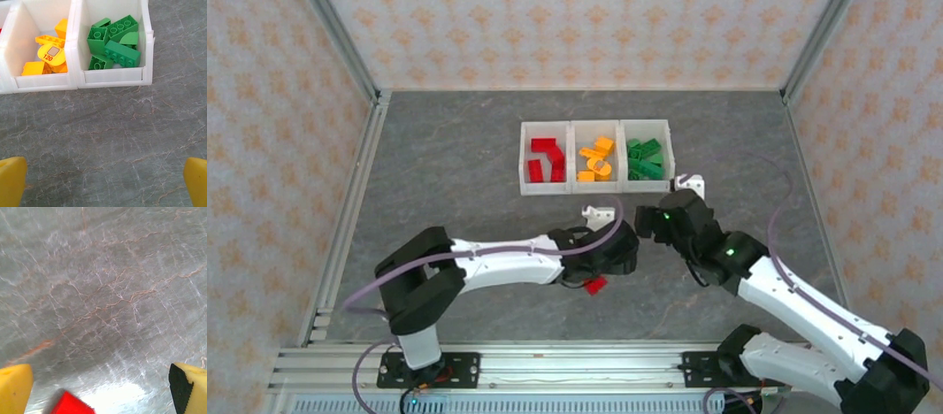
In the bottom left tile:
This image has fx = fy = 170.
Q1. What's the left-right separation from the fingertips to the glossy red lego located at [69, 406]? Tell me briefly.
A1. 23 millimeters to the left, more or less.

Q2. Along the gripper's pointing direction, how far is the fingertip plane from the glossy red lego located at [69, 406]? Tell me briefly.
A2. Still 20 millimeters.

